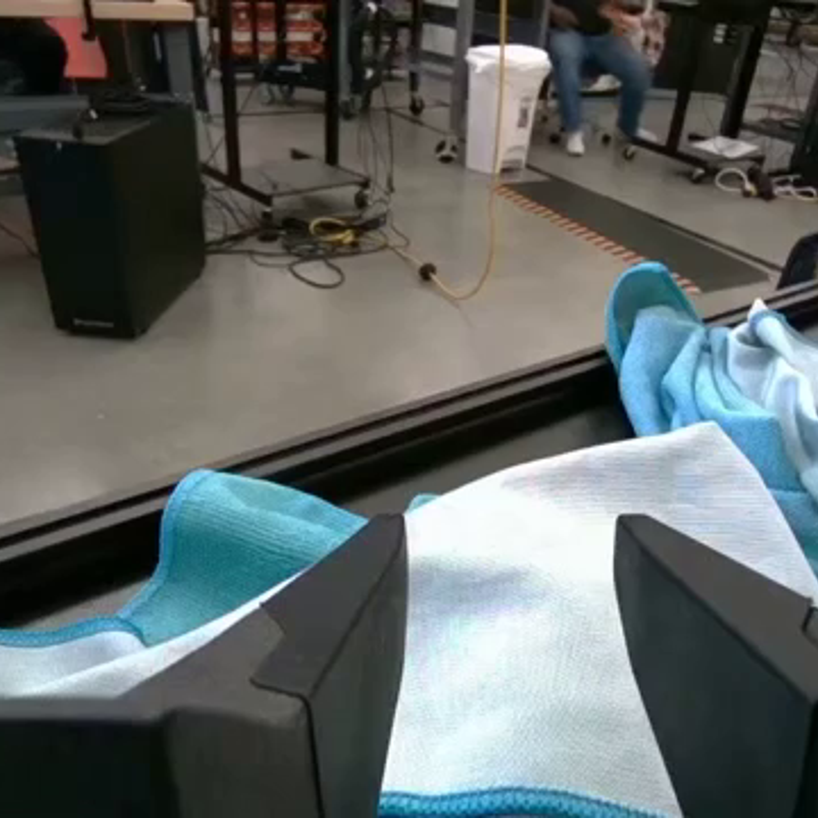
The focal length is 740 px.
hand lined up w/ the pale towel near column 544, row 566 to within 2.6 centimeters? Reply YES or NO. NO
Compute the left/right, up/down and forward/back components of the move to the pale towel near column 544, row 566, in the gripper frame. 1.7 centimeters to the right; 5.7 centimeters down; 8.7 centimeters forward
